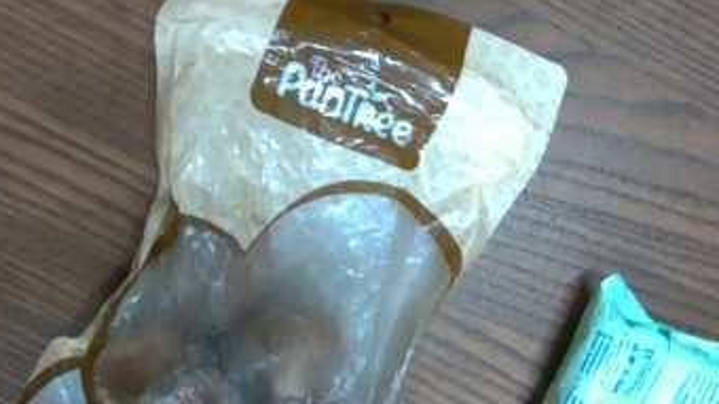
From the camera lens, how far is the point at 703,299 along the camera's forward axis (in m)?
0.287

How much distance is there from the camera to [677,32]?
286 millimetres

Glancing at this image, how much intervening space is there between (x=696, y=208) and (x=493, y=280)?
0.091 meters

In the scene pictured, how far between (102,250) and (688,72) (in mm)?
248

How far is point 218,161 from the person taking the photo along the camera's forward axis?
23.7cm

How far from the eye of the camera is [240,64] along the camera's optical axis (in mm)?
243

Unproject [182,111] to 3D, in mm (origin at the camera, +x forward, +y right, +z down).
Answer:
(237, -61, -31)

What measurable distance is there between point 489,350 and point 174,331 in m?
0.126

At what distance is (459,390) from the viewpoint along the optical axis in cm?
27.7

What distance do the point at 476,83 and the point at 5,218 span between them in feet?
0.614

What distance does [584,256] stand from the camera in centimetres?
28.2

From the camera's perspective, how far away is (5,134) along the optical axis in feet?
0.854

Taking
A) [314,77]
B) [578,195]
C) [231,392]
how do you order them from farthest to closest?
[578,195]
[314,77]
[231,392]

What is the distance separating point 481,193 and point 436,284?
0.130 ft

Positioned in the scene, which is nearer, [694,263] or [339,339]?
[339,339]

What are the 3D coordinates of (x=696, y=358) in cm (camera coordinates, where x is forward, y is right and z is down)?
(25.9, 12.8, 5.9)

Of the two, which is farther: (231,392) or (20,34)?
(20,34)

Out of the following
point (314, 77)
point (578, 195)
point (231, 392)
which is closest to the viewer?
point (231, 392)

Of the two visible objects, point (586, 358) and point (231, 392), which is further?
point (586, 358)

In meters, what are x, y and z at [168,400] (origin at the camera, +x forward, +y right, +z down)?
(0.224, -0.063, 0.065)

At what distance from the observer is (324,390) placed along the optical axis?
240mm

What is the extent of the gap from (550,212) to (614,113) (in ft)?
0.160

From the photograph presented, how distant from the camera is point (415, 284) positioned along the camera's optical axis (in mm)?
256
